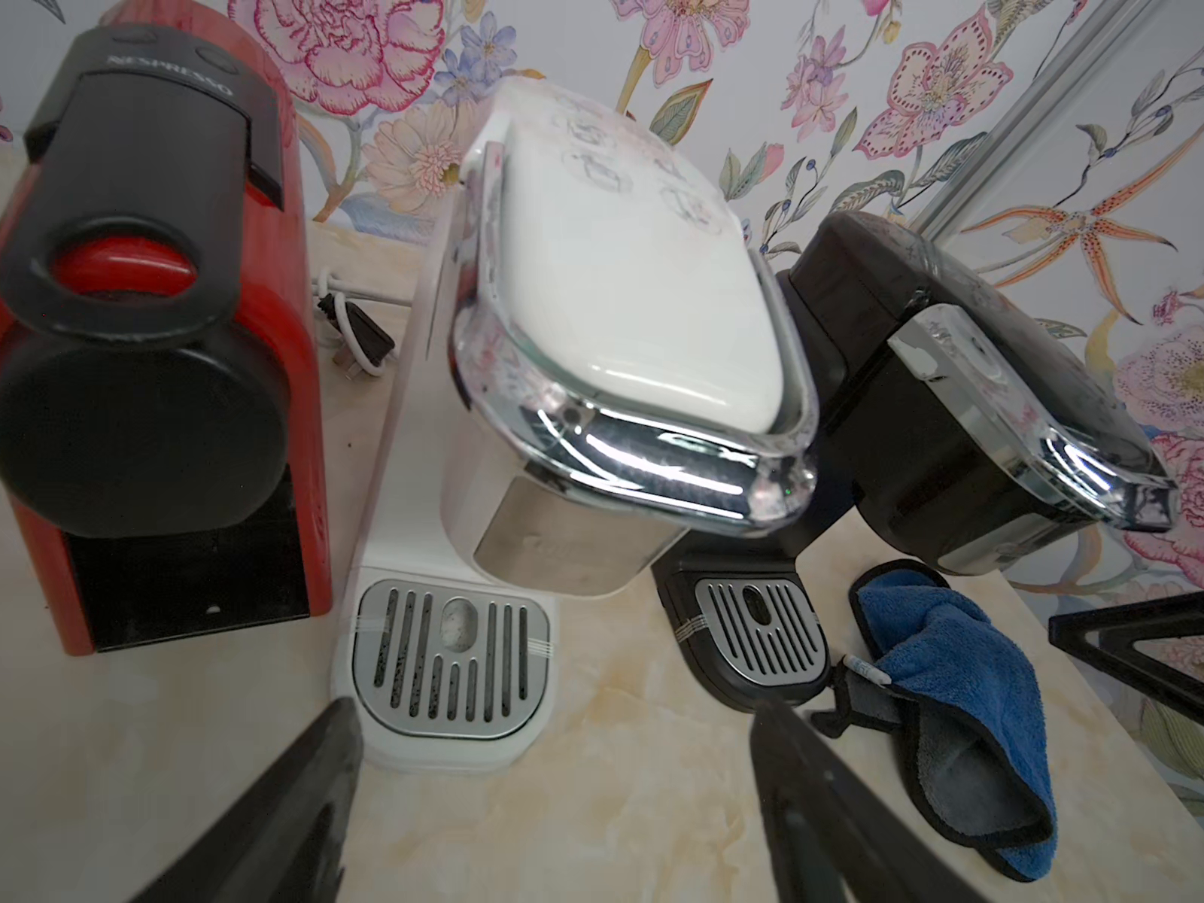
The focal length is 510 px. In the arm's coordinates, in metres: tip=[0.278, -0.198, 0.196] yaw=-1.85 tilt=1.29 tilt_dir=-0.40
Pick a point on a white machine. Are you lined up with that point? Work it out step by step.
White machine: at (603, 411)
Spot straight below the gripper: (395, 873)
Offset right in the image ≈ -0.007 m, ignoring height (the point only appears right of the landing spot because of the viewpoint)
Offset up in the image ≈ 0.042 m
Image right, in the arm's axes = (cos(yaw), sin(yaw)) = (cos(-1.85), sin(-1.85)) = (-0.276, -0.961)
Image up, in the arm's axes = (-sin(yaw), cos(yaw)) = (0.961, -0.276)
Move = offset right * image right + offset up * image up = -0.007 * (-0.276, -0.961) + 0.042 * (0.961, -0.276) = (0.042, -0.005) m
Goal = tip + move = (0.278, -0.198) + (0.042, -0.005) = (0.320, -0.203) m
Distance to move = sqrt(0.042^2 + (-0.005)^2) = 0.042 m
Lined up (within 0.02 m)? 0.042 >= 0.02, so no
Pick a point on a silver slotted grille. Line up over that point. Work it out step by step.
Silver slotted grille: at (448, 660)
Spot straight below the gripper: (395, 873)
Offset right in the image ≈ 0.006 m
Offset up in the image ≈ 0.079 m
Image right, in the arm's axes = (cos(yaw), sin(yaw)) = (cos(-1.85), sin(-1.85)) = (-0.276, -0.961)
Image up, in the arm's axes = (-sin(yaw), cos(yaw)) = (0.961, -0.276)
Move = offset right * image right + offset up * image up = 0.006 * (-0.276, -0.961) + 0.079 * (0.961, -0.276) = (0.074, -0.028) m
Goal = tip + move = (0.278, -0.198) + (0.074, -0.028) = (0.352, -0.226) m
Distance to move = sqrt(0.074^2 + (-0.028)^2) = 0.079 m
Already lined up (within 0.02 m)? 0.079 >= 0.02, so no
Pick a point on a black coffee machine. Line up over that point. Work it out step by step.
Black coffee machine: at (980, 449)
Spot straight below the gripper: (395, 873)
Offset right in the image ≈ 0.181 m
Offset up in the image ≈ 0.114 m
Image right, in the arm's axes = (cos(yaw), sin(yaw)) = (cos(-1.85), sin(-1.85)) = (-0.276, -0.961)
Image up, in the arm's axes = (-sin(yaw), cos(yaw)) = (0.961, -0.276)
Move = offset right * image right + offset up * image up = 0.181 * (-0.276, -0.961) + 0.114 * (0.961, -0.276) = (0.060, -0.205) m
Goal = tip + move = (0.278, -0.198) + (0.060, -0.205) = (0.338, -0.403) m
Distance to move = sqrt(0.060^2 + (-0.205)^2) = 0.214 m
Already lined up (within 0.02 m)? 0.214 >= 0.02, so no
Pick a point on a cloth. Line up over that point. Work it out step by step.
Cloth: at (960, 706)
Spot straight below the gripper: (395, 873)
Offset right in the image ≈ 0.328 m
Offset up in the image ≈ 0.085 m
Image right, in the arm's axes = (cos(yaw), sin(yaw)) = (cos(-1.85), sin(-1.85)) = (-0.276, -0.961)
Image up, in the arm's axes = (-sin(yaw), cos(yaw)) = (0.961, -0.276)
Move = offset right * image right + offset up * image up = 0.328 * (-0.276, -0.961) + 0.085 * (0.961, -0.276) = (-0.009, -0.339) m
Goal = tip + move = (0.278, -0.198) + (-0.009, -0.339) = (0.269, -0.537) m
Distance to move = sqrt((-0.009)^2 + (-0.339)^2) = 0.339 m
Already lined up (within 0.02 m)? 0.339 >= 0.02, so no
